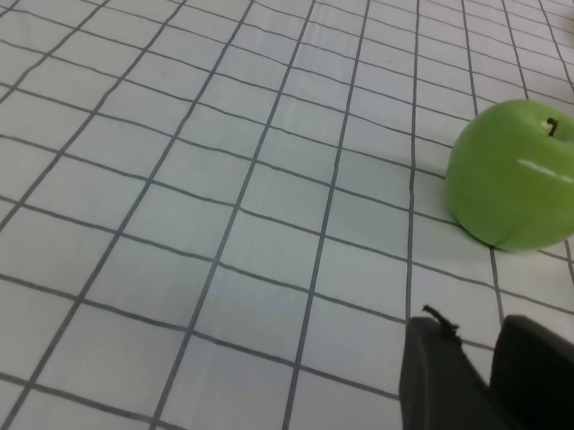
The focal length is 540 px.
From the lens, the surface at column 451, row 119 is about 0.401m away.
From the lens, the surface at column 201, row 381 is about 0.215m away.
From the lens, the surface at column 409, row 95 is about 0.410m away.
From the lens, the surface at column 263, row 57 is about 0.398m away.
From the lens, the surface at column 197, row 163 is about 0.302m away.
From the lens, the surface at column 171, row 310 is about 0.233m away.
